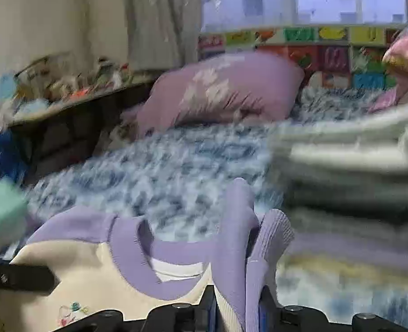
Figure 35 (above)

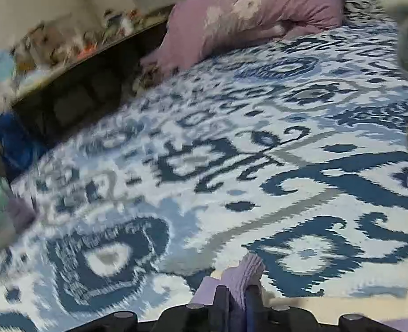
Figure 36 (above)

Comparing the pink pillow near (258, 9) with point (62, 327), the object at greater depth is the pink pillow near (258, 9).
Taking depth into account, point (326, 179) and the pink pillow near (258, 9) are 80.8 centimetres apart.
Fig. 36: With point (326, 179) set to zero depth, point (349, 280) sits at -10.4 centimetres.
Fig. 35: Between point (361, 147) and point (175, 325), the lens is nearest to point (175, 325).
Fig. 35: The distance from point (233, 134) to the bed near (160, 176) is 40.6 centimetres.
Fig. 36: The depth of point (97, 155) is 66.0 centimetres.
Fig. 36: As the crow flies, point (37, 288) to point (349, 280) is 33.6 centimetres.
